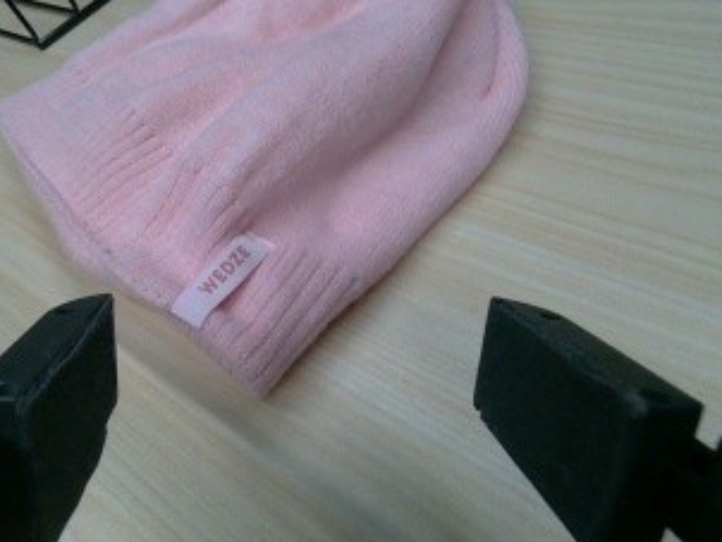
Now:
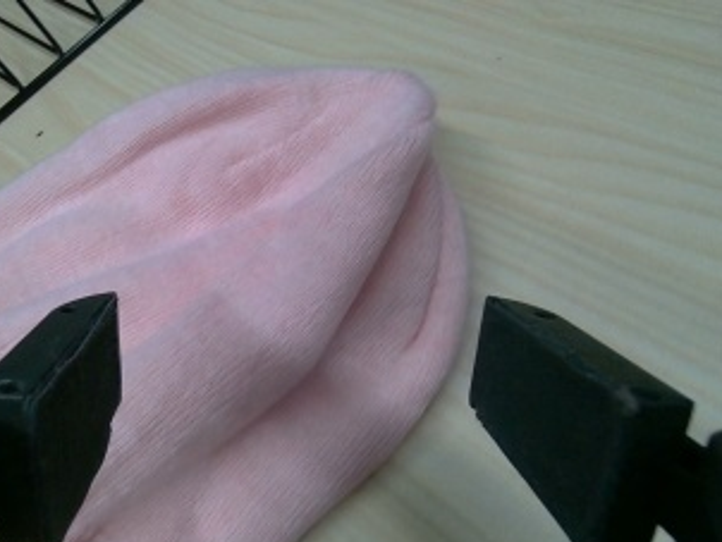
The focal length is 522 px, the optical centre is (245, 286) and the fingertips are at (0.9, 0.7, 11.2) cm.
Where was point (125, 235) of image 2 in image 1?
[222, 50]
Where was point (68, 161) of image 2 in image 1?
[157, 10]
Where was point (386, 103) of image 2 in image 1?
out of view
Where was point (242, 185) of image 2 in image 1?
[320, 9]
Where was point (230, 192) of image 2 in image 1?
[310, 14]
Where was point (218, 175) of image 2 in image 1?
[299, 3]
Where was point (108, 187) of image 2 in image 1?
[196, 27]
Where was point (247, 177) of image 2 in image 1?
[323, 3]
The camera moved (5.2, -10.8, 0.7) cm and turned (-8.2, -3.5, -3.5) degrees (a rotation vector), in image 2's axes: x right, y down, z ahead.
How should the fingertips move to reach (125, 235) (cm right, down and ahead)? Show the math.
In image 1: (222, 50)
Lens distortion: small
Without the rotation = (222, 50) rotated by (8.2, 3.5, 3.5) degrees = (271, -47)
Shift in y = -47 - 235 = -282 px
Pixels from centre = -47 - 286 = -333 px
Depth = (focal length * move down - pixels from centre * move ahead) / shift = (522 * (-10.8) - (-333) * 0.7) / (-282) = (-5637.6 - (-233.1)) / (-282) = -5404.5 / (-282) = 19.2 cm
Right of the camera = (x - centre x) * depth / focal length = (125 - 245) * 19.2 / 522 = -4.4 cm
Down from the camera = (y - centre y) * depth / focal length = (235 - 286) * 19.2 / 522 = -1.9 cm
Offset = (right, down, depth) - fingertips = (-4.4, -1.9, 19.2) - (0.9, 0.7, 11.2) = (-5.3, -2.6, 8.0) cm
Is that point where the fingertips would close? no
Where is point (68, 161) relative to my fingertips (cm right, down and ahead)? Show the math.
In image 1: (157, 10)
Lens distortion: small
Without the rotation = (157, 10) rotated by (8.2, 3.5, 3.5) degrees = (204, -96)
Shift in y = -96 - 161 = -257 px
Pixels from centre = -96 - 286 = -382 px
Depth = (focal length * move down - pixels from centre * move ahead) / shift = (522 * (-10.8) - (-382) * 0.7) / (-257) = (-5637.6 - (-267.4)) / (-257) = -5370.2 / (-257) = 20.9 cm
Right of the camera = (x - centre x) * depth / focal length = (68 - 245) * 20.9 / 522 = -7.1 cm
Down from the camera = (y - centre y) * depth / focal length = (161 - 286) * 20.9 / 522 = -5.0 cm
Offset = (right, down, depth) - fingertips = (-7.1, -5.0, 20.9) - (0.9, 0.7, 11.2) = (-8.0, -5.7, 9.7) cm
Is that point where the fingertips would close? no
